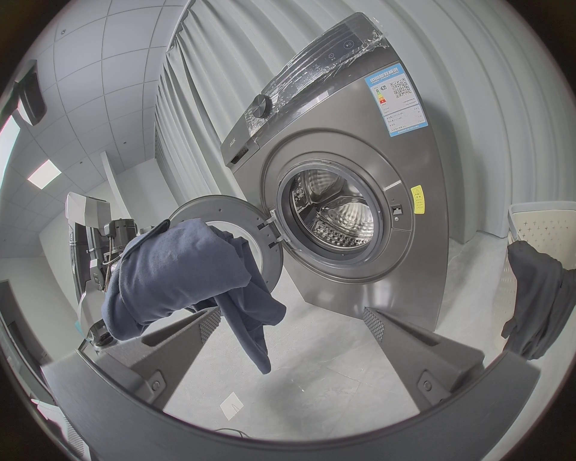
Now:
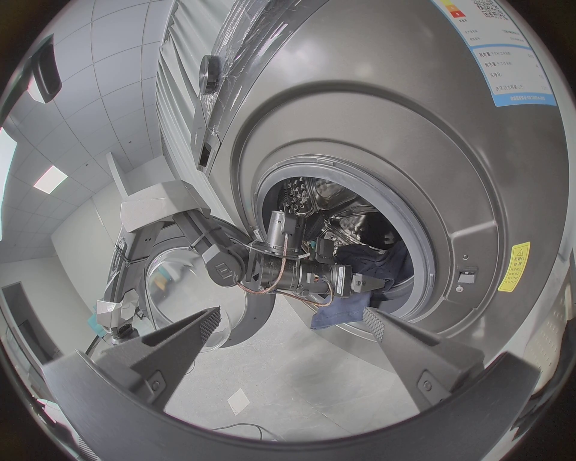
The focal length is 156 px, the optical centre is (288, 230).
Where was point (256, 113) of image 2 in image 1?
[291, 135]
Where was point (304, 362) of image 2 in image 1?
[304, 329]
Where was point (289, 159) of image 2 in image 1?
[307, 160]
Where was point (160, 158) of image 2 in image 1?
[151, 160]
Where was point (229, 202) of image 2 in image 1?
[253, 189]
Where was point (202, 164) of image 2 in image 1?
[232, 162]
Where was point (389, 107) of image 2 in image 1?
[352, 140]
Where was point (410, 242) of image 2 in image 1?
[365, 196]
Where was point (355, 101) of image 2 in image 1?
[339, 137]
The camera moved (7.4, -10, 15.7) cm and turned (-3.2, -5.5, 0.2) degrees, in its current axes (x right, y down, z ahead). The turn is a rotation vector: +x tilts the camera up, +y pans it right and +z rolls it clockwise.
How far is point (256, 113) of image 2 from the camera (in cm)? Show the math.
In image 1: (291, 135)
Lens distortion: too large to triangulate
Depth: about 15.6 cm
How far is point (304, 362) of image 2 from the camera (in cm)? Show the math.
In image 1: (304, 329)
Lens distortion: too large to triangulate
Depth: about 49.2 cm
